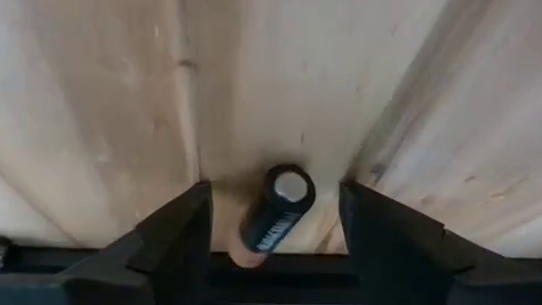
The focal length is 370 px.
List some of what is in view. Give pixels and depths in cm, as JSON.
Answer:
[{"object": "battery", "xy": [273, 217], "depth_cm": 10.4}]

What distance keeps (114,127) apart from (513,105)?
92mm

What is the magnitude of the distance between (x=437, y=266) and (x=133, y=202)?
93 millimetres

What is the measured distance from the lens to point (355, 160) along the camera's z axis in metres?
0.103

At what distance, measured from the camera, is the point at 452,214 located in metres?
0.136

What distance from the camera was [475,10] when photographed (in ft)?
0.208

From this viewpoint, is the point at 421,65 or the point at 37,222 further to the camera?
the point at 37,222

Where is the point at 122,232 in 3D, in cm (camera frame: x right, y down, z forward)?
(-5.8, 3.1, 14.3)

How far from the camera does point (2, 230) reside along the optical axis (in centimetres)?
13.9

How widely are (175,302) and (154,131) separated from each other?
0.130 feet

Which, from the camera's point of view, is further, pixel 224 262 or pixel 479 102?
pixel 224 262

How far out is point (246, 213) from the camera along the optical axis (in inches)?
4.71

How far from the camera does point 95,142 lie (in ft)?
0.300

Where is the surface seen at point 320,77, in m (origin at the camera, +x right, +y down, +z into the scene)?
(0.010, -0.015, 0.075)

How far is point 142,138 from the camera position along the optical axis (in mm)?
91

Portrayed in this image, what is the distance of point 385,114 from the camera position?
0.086 m

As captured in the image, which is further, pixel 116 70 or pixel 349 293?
pixel 349 293

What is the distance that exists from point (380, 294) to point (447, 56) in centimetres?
5.3
